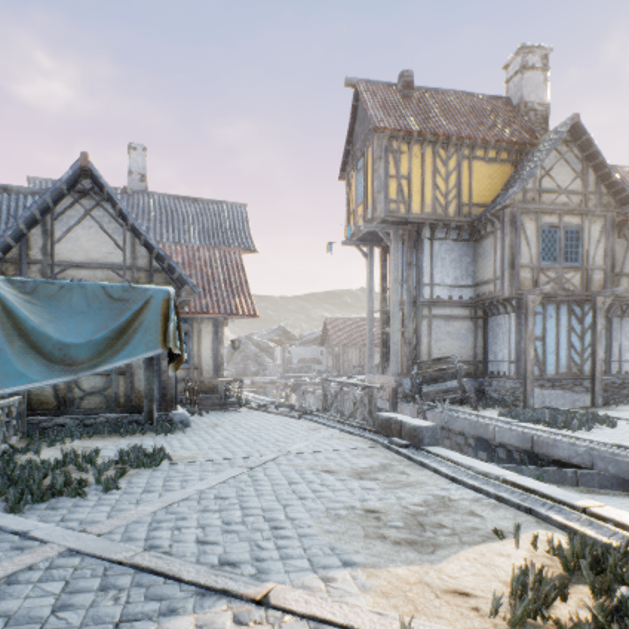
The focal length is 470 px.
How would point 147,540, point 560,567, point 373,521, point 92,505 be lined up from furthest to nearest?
point 92,505 → point 373,521 → point 147,540 → point 560,567

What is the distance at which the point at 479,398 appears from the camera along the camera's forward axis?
1782 centimetres

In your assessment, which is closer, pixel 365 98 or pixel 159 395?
pixel 159 395

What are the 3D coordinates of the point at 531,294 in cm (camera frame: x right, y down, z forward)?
(737, -59, 1639)

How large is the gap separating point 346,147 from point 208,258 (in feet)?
25.7

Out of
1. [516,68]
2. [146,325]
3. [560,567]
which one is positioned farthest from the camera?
[516,68]

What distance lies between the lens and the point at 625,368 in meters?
19.2

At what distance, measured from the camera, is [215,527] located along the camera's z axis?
15.9 ft

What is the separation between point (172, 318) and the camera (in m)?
8.58

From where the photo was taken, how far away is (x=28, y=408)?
1076 centimetres

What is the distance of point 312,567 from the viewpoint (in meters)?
3.89

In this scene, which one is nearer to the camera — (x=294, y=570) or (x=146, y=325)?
(x=294, y=570)

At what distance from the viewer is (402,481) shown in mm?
6746

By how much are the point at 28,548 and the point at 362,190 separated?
17.5 metres

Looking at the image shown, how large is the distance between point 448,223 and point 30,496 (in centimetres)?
1656

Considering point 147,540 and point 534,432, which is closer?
point 147,540

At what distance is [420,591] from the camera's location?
348cm

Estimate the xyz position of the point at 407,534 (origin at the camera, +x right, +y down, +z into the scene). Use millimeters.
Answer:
(951, 2272, 4650)

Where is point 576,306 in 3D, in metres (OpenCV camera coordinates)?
(9.45, -0.20, 17.40)

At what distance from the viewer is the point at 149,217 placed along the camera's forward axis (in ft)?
76.6

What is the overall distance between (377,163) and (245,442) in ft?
40.1

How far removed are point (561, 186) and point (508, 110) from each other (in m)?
5.49

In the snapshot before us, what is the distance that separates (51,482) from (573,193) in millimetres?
18270
